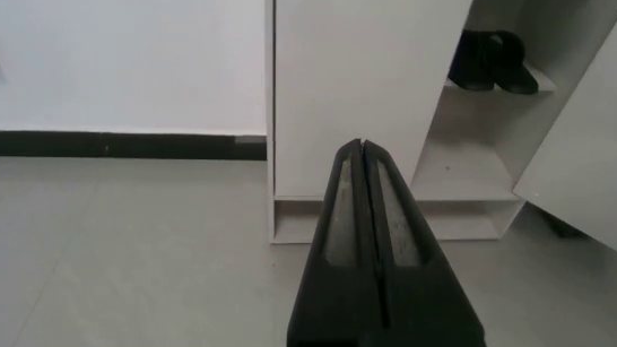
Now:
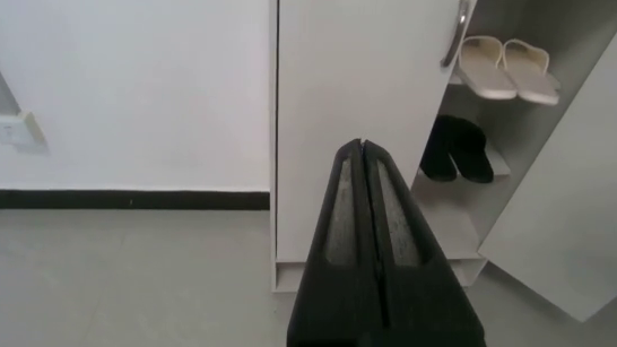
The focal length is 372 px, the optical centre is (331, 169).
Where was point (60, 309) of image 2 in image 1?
[14, 262]
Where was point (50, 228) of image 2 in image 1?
[9, 177]
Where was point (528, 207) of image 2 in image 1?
[582, 123]
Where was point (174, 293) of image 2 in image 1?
[153, 246]
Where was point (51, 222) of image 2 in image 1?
[11, 170]
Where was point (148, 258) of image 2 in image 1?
[124, 208]
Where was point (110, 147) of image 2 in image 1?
[78, 76]
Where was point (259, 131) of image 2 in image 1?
[253, 56]
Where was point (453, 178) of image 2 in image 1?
[491, 88]
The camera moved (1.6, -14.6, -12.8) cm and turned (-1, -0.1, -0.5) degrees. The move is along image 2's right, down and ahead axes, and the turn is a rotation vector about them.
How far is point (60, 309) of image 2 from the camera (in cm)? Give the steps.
In image 1: (14, 262)
Lens distortion: small
With the camera's turn undone = (14, 262) rotated by (1, 0.1, 0.5) degrees = (16, 252)
Disparity in y = 252 - 309 = -57 px
Pixels from centre = 252 - 169 = 83 px
Depth = (focal length × move down - pixels from centre × move ahead) / disparity = (372 × (-14.6) - 83 × (-12.8)) / (-57) = (-5431.2 - (-1062.4)) / (-57) = -4368.8 / (-57) = 76.6 cm
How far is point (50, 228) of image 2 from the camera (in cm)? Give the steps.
In image 1: (9, 177)
Lens distortion: small
With the camera's turn undone = (9, 177) rotated by (1, 0.1, 0.5) degrees = (10, 168)
Disparity in y = 168 - 228 = -60 px
Pixels from centre = 168 - 169 = -1 px
Depth = (focal length × move down - pixels from centre × move ahead) / disparity = (372 × (-14.6) - (-1) × (-12.8)) / (-60) = (-5431.2 - 12.8) / (-60) = -5444 / (-60) = 90.7 cm
